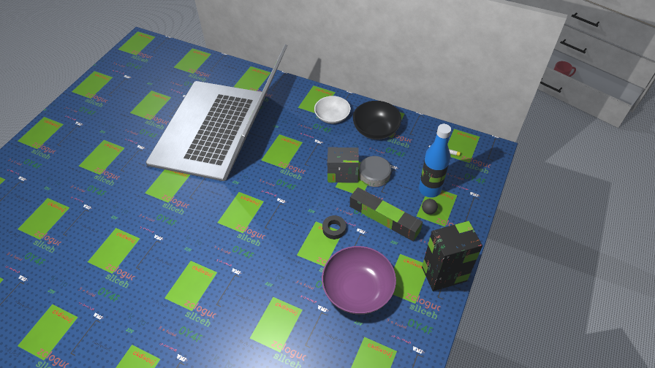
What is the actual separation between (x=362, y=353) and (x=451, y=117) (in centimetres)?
113.2

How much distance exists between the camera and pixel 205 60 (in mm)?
1698

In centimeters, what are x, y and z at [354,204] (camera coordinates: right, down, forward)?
(7.0, 5.1, 131.3)

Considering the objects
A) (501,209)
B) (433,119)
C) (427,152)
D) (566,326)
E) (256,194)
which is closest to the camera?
(427,152)

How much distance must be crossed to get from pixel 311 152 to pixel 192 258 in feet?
1.434

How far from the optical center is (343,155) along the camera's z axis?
1.330 metres

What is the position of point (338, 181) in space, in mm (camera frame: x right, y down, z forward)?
(30, -7, 1381)

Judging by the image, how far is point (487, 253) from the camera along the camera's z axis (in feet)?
6.995

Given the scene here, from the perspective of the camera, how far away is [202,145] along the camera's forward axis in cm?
145.8

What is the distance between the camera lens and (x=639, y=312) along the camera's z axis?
1.970m

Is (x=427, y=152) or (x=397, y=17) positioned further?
(x=397, y=17)

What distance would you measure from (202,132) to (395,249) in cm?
65.0

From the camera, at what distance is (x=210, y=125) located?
150.4 centimetres

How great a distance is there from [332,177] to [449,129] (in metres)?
0.341

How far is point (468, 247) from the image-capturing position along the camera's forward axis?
107.0 centimetres

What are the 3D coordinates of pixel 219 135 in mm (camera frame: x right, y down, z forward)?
(-309, -139, 1479)

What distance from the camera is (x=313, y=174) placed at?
4.604ft

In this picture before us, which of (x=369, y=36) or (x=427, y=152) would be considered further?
(x=369, y=36)

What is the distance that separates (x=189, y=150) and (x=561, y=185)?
170.5 cm

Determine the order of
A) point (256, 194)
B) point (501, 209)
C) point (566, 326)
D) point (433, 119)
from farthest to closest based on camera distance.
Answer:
point (501, 209) → point (566, 326) → point (433, 119) → point (256, 194)

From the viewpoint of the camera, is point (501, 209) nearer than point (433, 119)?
No

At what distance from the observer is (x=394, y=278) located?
45.78 inches

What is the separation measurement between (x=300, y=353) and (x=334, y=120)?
695mm
